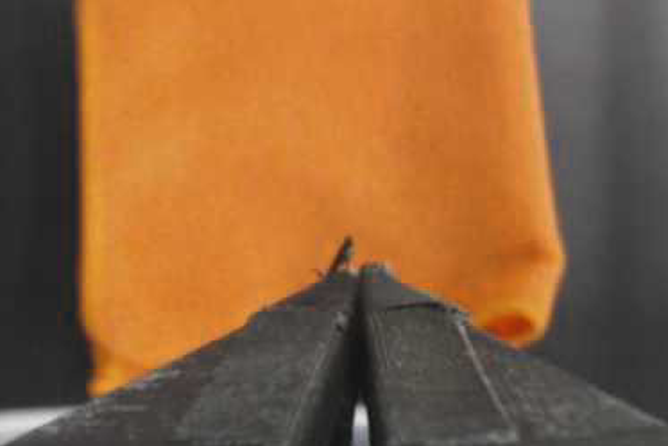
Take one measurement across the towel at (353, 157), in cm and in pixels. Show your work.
Physical size ≈ 16.0 cm
Edges: (81, 189), (544, 136)
Size in the image = √((544 − 81)² + (189 − 136)²) = 466 px
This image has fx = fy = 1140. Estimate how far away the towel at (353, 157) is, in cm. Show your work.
Distance = focal length × physical size / size in the image = 1140 × 16.0 / 466 = 39.1 cm
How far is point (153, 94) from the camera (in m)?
0.395
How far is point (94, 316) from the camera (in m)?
0.382
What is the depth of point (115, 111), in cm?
39.6
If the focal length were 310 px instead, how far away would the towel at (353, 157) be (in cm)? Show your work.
Distance = focal length × physical size / size in the image = 310 × 16.0 / 466 = 10.6 cm
